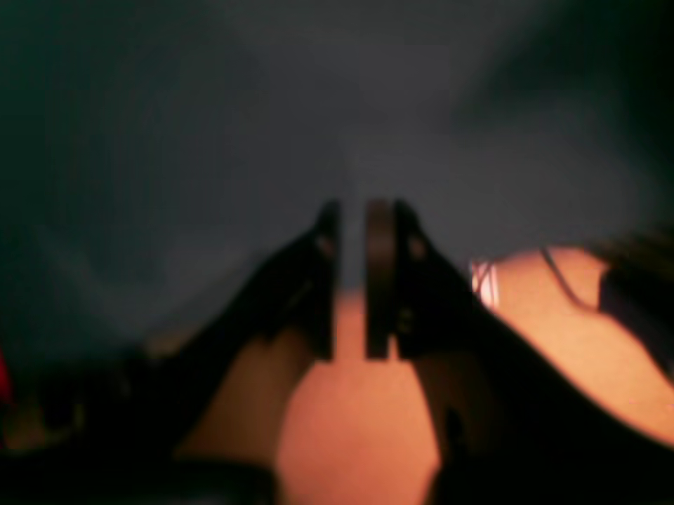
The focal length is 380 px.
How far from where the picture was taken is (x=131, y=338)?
165mm

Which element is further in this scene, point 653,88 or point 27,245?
point 27,245

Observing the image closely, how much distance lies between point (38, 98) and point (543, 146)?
0.552 ft

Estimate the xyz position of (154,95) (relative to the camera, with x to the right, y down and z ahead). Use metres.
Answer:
(-0.059, -0.051, 0.129)

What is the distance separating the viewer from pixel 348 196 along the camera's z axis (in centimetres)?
13.7

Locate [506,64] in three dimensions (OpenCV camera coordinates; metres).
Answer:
(0.054, -0.060, 0.118)

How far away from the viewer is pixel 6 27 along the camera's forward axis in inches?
4.87

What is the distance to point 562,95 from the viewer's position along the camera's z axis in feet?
0.394

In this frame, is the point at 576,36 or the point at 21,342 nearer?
the point at 576,36

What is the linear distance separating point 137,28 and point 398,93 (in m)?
0.082

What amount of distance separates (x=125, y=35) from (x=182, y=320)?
102 mm

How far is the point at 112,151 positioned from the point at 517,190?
14.1cm

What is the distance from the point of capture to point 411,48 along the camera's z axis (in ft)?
0.388

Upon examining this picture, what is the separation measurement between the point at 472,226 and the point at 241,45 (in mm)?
98

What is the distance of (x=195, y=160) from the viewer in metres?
0.135

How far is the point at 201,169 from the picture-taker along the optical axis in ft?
0.447

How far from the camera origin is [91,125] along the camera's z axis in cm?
13.3

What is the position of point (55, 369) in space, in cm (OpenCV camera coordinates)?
(-12.1, 5.1, 17.3)

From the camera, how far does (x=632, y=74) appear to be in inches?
4.58
